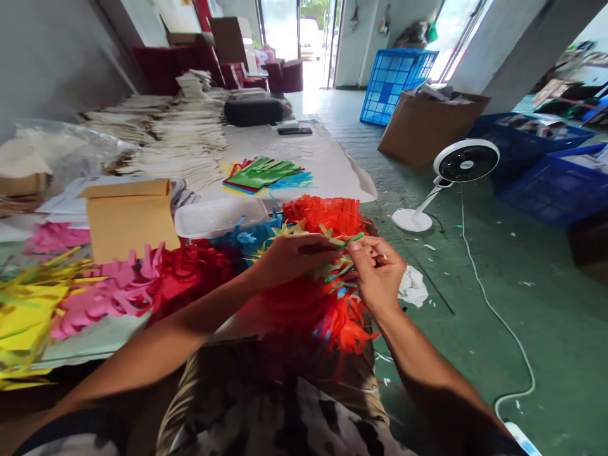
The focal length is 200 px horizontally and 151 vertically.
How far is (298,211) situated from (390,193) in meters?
1.652

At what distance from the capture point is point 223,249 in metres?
0.423

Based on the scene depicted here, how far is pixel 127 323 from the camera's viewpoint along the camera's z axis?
350mm

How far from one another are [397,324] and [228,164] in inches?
29.43

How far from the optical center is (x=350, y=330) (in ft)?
1.032

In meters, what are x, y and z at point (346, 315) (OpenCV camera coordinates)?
(0.071, 0.193, 0.332)

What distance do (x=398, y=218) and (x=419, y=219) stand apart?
17.3 cm

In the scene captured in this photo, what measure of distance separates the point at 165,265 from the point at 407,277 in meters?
0.457

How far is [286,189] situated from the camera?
605mm

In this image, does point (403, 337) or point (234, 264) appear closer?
point (403, 337)

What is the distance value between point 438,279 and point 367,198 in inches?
44.96

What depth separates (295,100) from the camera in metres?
1.667

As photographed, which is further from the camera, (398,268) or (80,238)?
(80,238)

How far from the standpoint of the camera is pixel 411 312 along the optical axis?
1.079 m

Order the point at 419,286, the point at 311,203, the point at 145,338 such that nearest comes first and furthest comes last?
the point at 145,338, the point at 419,286, the point at 311,203

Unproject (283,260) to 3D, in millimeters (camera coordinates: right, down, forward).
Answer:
(-27, 57, 259)

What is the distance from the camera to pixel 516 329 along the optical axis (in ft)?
3.632

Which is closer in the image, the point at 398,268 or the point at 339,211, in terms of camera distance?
the point at 398,268

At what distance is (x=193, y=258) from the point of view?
0.381 meters

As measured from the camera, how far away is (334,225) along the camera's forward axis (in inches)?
18.91

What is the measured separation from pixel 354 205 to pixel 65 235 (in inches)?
28.71

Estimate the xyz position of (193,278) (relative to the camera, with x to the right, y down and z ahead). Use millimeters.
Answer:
(-209, 127, 374)

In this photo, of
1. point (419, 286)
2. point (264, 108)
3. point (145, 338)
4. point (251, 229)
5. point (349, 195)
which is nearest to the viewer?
point (145, 338)
